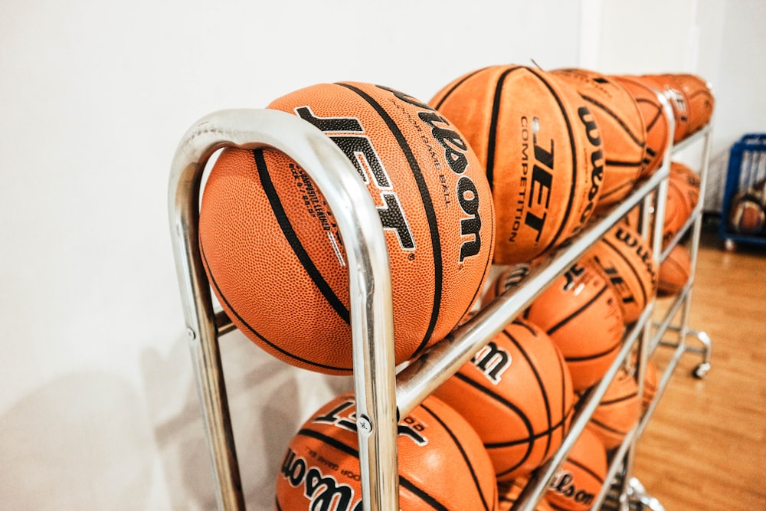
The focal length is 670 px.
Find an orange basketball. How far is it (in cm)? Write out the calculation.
Location: (305, 239)
Edge pixels: (213, 287), (482, 168)
Size in the image = √((482 − 213)² + (287 − 168)²) = 294 px
True size ≈ 23.5 cm
Distance = focal length × true size / size in the image = 670 × 23.5 / 294 = 53.6 cm
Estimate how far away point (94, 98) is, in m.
0.682
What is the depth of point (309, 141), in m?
0.459
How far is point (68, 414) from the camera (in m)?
0.704
